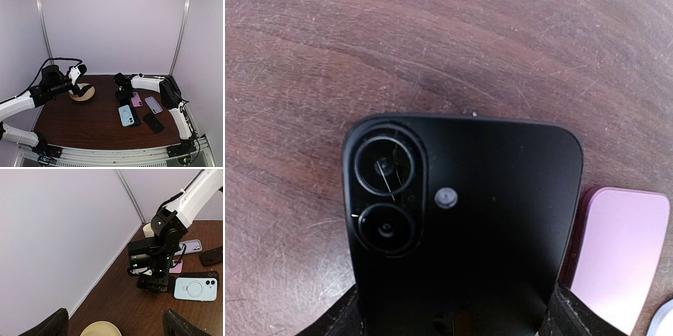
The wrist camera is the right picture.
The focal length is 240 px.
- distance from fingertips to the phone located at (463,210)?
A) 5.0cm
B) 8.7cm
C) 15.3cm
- A
